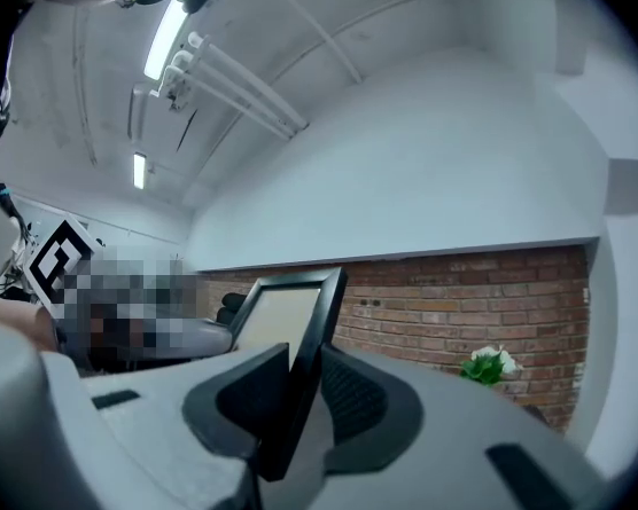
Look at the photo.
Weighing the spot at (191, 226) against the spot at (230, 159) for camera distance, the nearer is the spot at (230, 159).
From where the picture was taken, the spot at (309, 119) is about 1.50 m away.
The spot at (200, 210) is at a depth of 3.53 m.
